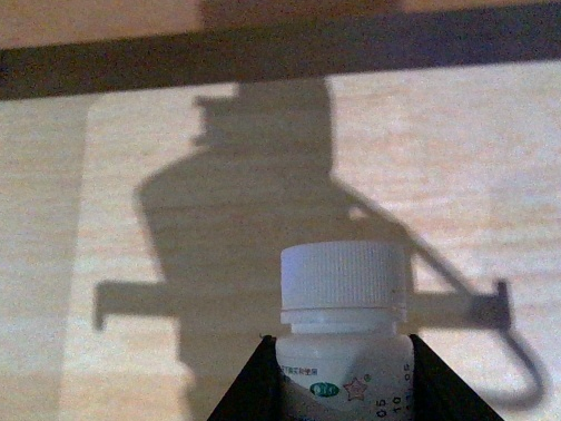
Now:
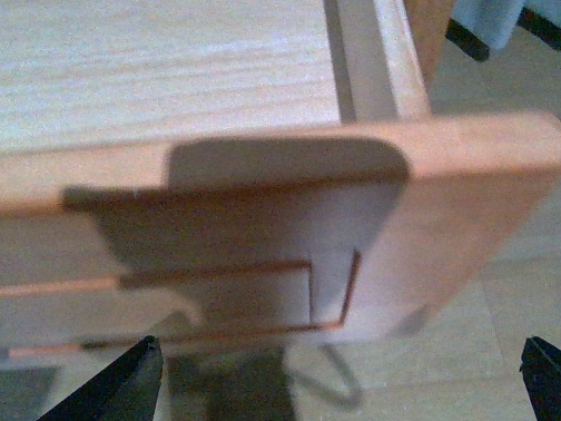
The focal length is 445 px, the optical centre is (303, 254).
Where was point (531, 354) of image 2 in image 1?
on the gripper
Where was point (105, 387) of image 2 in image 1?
on the gripper
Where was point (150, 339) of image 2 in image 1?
on the gripper
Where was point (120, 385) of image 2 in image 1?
on the gripper
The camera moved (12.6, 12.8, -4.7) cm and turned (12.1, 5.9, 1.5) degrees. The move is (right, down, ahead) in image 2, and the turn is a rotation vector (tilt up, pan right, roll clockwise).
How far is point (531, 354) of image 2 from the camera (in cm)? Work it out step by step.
Same point in image 1: it moves with the camera, so can't triangulate
Depth by eye ≈ 9.7 cm
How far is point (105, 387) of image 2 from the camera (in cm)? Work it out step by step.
Same point in image 1: it moves with the camera, so can't triangulate
Depth by eye ≈ 8.1 cm
